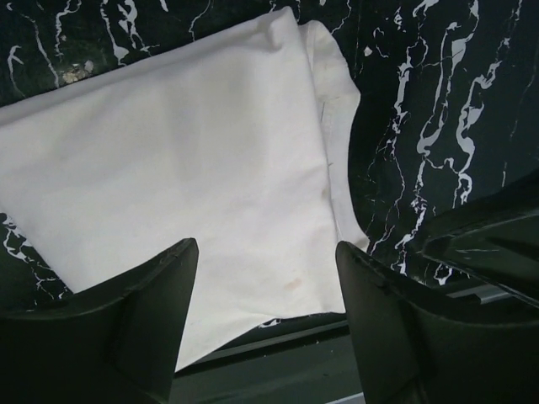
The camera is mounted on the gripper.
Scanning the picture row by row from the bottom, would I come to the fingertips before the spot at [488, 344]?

No.

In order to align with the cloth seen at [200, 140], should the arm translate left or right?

Left.

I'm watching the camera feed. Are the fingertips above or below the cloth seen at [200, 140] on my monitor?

Below.

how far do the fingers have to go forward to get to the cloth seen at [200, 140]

8.5 cm.

